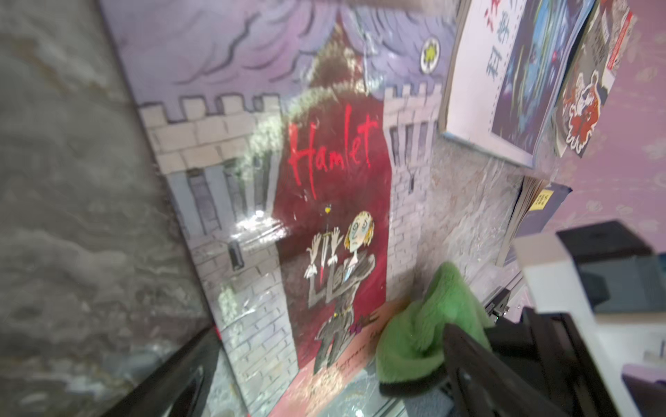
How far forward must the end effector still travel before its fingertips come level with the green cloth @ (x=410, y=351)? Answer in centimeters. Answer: 3.9 cm.
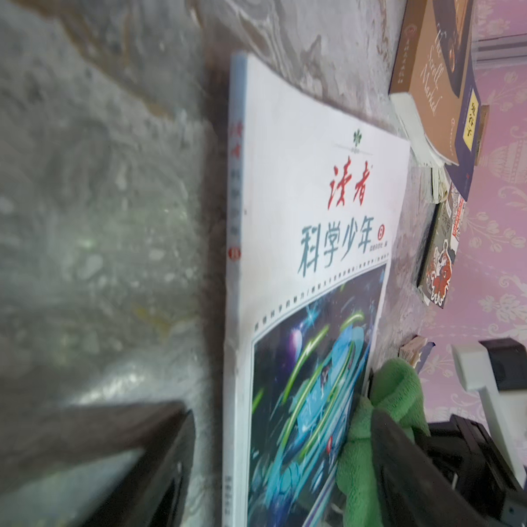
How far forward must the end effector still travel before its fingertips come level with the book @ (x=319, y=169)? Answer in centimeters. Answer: 6.9 cm.
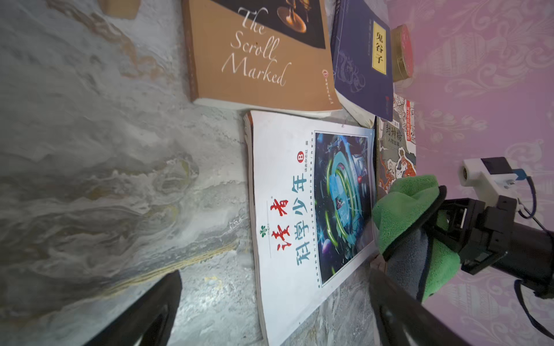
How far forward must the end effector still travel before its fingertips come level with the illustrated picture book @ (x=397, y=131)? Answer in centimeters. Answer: 35.1 cm.
